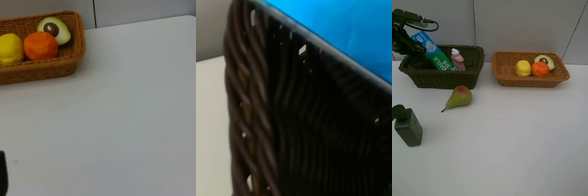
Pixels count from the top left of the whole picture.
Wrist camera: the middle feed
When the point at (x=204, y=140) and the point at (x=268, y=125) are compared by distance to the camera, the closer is the point at (x=268, y=125).
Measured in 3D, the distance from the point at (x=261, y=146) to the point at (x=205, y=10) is 15.9 centimetres.
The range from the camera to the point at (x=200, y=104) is 26.9 centimetres.
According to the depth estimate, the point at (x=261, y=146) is 13.6 centimetres from the camera.
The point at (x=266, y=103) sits 13.9 centimetres from the camera.
